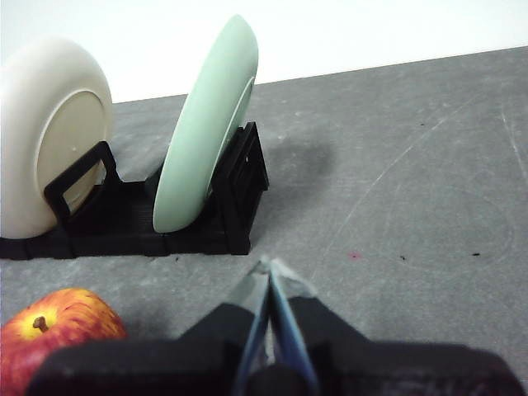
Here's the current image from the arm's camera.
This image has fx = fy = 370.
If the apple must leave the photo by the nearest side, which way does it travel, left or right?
left
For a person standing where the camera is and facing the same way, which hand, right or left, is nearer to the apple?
left
